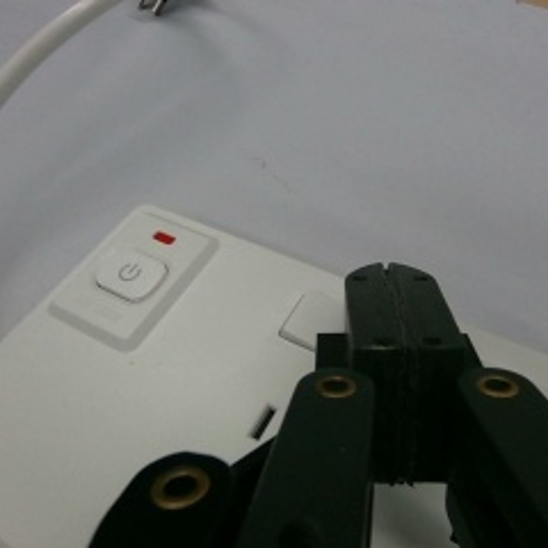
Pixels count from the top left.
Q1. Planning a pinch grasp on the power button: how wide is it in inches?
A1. roughly 0.5 inches

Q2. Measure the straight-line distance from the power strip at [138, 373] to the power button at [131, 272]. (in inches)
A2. roughly 1.1 inches

